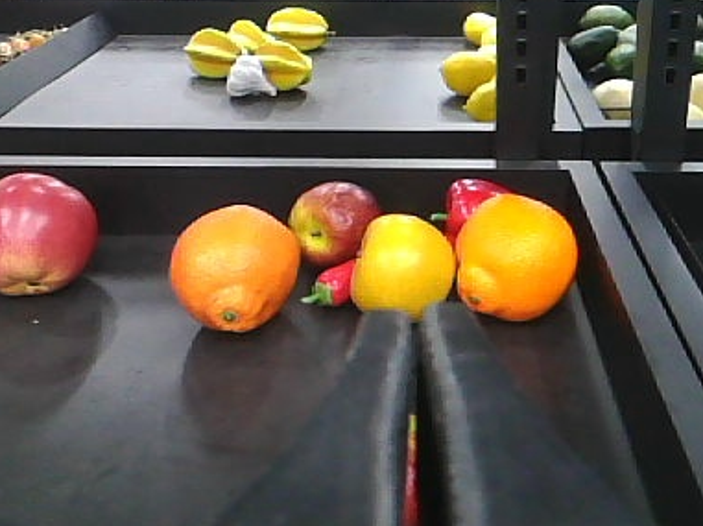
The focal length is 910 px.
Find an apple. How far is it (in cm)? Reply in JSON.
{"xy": [34, 226], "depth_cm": 70.6}
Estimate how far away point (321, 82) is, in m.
1.339
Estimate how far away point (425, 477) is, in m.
0.091
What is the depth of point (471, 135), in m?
0.919
